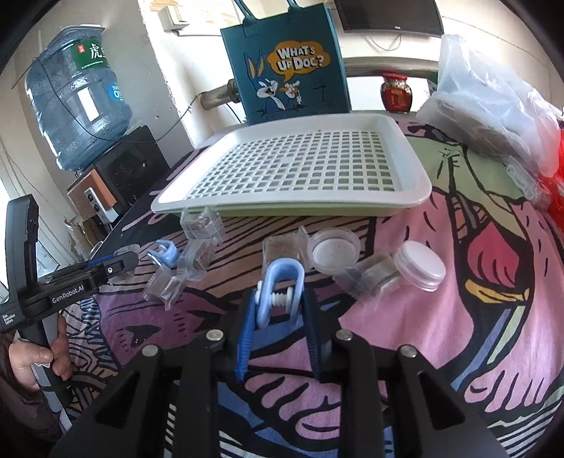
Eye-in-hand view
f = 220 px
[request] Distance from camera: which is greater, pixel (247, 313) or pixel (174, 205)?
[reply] pixel (174, 205)
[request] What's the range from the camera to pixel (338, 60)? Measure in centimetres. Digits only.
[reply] 33.0
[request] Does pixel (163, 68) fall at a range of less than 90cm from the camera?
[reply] Yes
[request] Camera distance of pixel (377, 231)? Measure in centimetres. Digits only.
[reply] 17.2
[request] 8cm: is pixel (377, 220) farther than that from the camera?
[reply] Yes
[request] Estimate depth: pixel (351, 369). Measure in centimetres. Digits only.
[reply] 5.6
